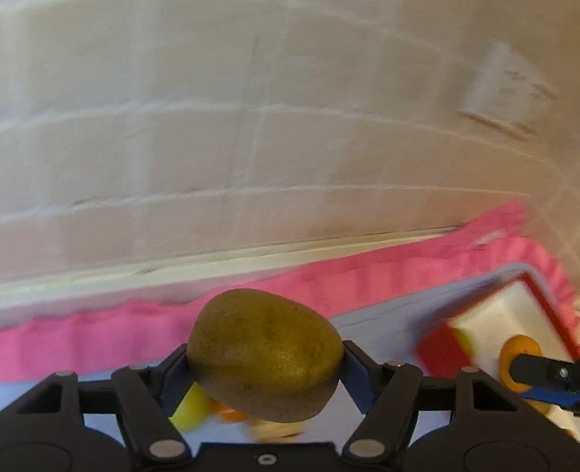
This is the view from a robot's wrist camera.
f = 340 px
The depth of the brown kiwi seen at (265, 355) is 0.11 m.
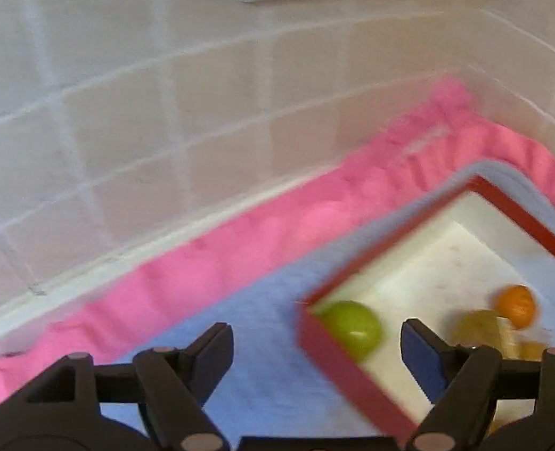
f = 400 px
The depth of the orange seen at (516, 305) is 0.29 m.
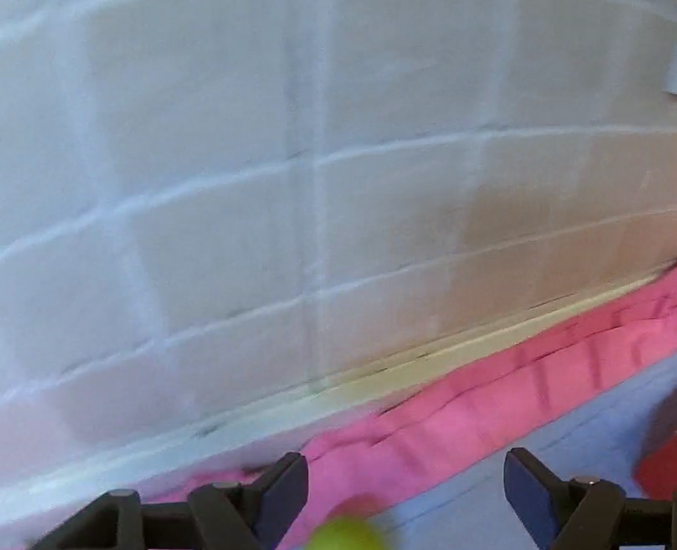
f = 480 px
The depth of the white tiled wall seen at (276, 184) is 0.18 m.
